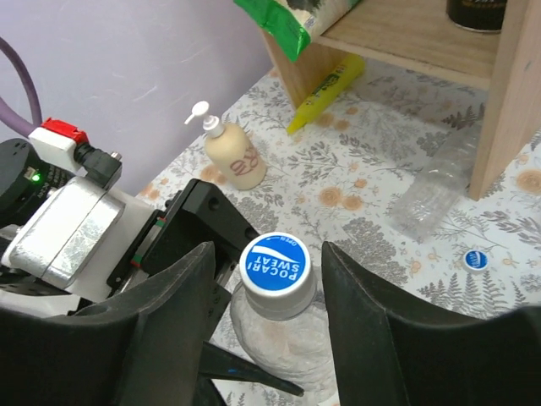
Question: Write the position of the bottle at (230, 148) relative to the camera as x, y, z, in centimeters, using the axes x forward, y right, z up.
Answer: (55.9, -6.8, 9.8)

